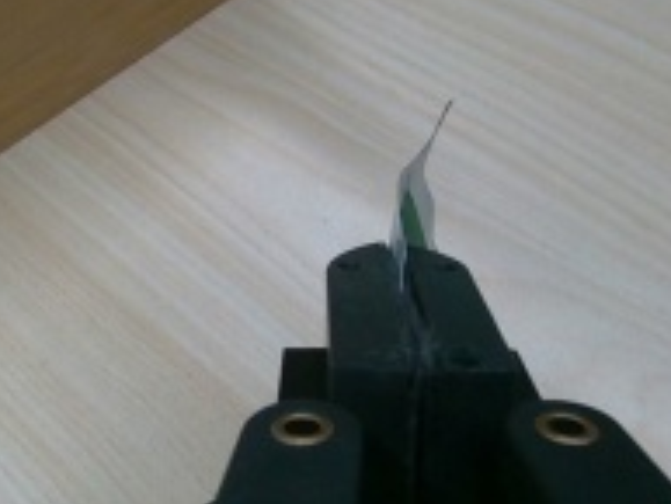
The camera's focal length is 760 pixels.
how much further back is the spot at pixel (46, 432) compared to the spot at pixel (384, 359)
9.9 cm
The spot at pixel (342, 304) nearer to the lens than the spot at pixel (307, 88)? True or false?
true
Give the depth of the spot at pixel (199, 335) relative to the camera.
19.3 cm
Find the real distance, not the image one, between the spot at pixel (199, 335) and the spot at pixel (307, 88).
9.2 cm
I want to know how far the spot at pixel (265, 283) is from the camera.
20.1 cm
